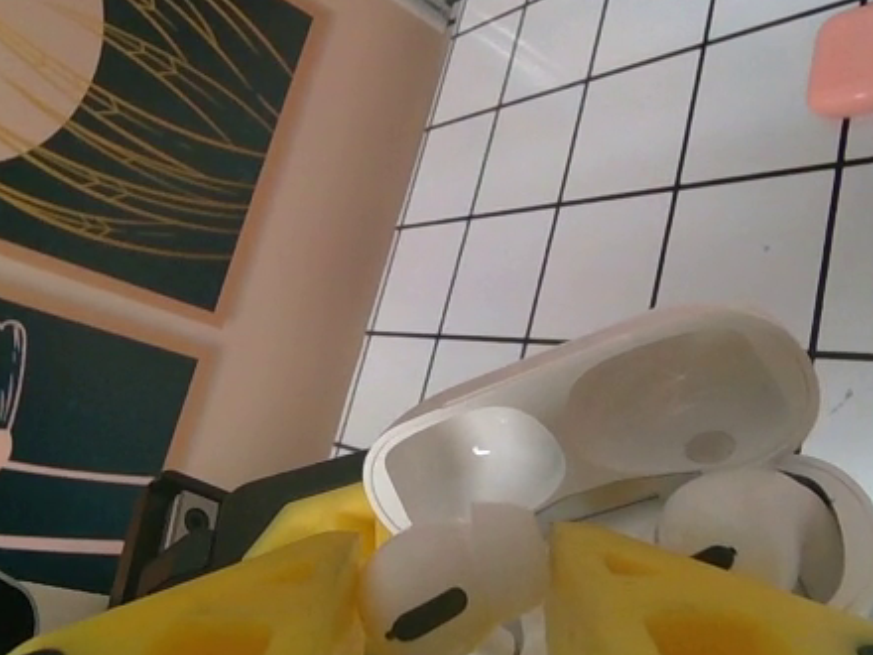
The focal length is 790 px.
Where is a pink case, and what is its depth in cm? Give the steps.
Location: (860, 60)
Edges: (861, 6), (861, 116)
Span in the image = 116 - 6 = 110 px
Physical span ≈ 5.8 cm
Depth = focal length · physical span / span in the image = 790 · 5.8 / 110 = 41.7 cm
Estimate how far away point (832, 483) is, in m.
0.09
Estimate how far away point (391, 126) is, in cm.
81.8
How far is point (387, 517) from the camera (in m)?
0.11
